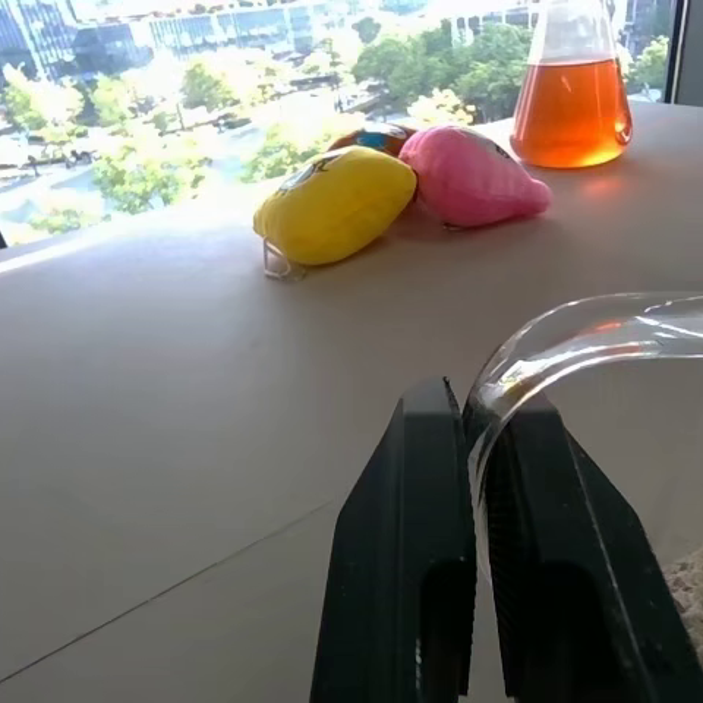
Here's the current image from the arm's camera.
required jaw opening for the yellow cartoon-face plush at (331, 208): 5.9 cm
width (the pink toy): 5.9 cm
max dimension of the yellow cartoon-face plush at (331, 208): 8.6 cm
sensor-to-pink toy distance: 36.4 cm
